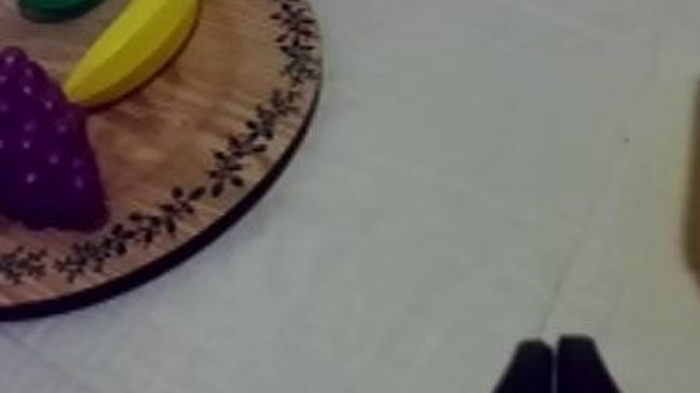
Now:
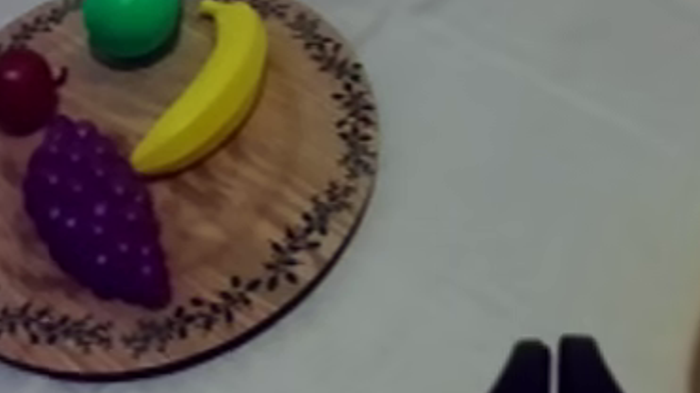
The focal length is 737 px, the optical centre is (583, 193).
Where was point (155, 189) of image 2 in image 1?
[89, 120]
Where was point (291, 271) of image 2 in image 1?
[237, 175]
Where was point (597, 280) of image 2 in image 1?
[568, 163]
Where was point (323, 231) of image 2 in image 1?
[269, 135]
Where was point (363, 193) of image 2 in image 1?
[309, 97]
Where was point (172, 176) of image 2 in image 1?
[107, 107]
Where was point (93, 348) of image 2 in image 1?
[24, 279]
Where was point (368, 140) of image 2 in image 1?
[311, 50]
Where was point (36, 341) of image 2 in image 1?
out of view
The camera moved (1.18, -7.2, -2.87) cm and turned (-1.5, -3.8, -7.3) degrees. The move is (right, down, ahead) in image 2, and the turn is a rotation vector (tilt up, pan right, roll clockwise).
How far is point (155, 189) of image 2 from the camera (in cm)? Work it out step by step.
Same point in image 1: (89, 120)
Lens distortion: too large to triangulate
Depth by eye ≈ 35.0 cm
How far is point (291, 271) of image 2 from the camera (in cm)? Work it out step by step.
Same point in image 1: (237, 175)
Lens distortion: too large to triangulate
Depth by eye ≈ 33.9 cm
